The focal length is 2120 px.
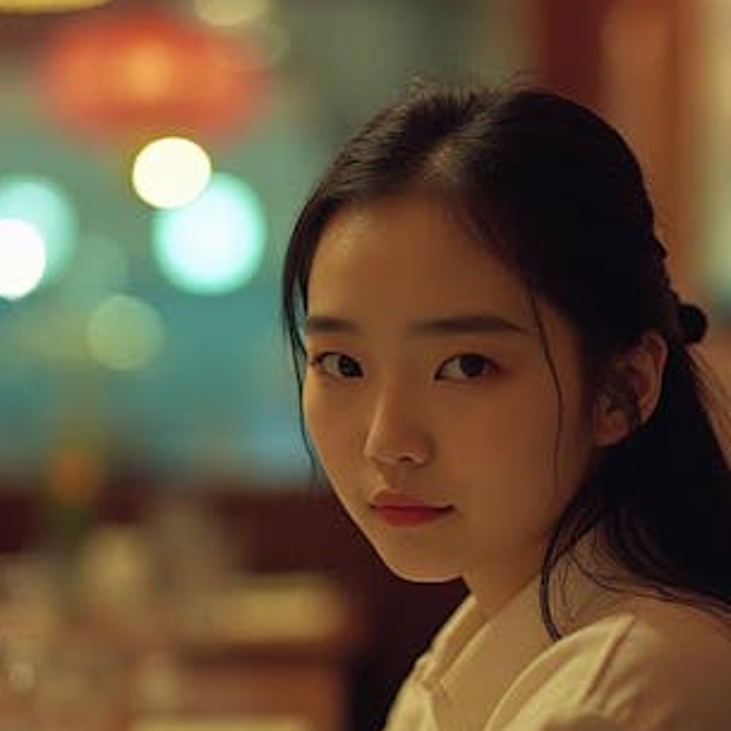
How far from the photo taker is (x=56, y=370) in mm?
5676

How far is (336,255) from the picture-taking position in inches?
48.0

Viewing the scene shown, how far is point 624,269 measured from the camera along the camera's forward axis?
1.22m

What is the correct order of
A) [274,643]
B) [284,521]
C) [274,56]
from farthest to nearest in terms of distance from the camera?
[274,56], [284,521], [274,643]

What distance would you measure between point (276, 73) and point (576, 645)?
504cm

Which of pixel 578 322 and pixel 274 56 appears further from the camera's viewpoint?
pixel 274 56

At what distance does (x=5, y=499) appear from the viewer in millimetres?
5157

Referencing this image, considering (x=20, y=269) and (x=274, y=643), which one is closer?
(x=274, y=643)

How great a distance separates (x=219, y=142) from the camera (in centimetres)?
585

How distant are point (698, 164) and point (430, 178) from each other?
8.83 ft

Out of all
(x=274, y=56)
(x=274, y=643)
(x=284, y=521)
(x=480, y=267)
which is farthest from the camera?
(x=274, y=56)

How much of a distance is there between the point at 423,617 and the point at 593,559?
3642 mm

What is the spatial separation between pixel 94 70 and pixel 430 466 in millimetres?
4268

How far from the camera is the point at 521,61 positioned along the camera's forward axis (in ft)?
17.6

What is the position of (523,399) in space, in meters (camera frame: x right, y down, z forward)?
(0.09, 0.02, 1.18)

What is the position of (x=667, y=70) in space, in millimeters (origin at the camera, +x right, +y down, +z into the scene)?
(586, -571, 4128)

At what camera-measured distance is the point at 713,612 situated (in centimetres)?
114

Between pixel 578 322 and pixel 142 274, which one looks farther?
pixel 142 274

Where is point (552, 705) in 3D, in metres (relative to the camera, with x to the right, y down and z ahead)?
(0.09, 0.17, 1.07)

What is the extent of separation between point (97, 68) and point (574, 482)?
4243mm

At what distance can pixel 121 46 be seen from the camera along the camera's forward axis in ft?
17.4

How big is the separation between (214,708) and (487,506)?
1.62 m

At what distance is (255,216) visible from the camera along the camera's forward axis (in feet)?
19.5
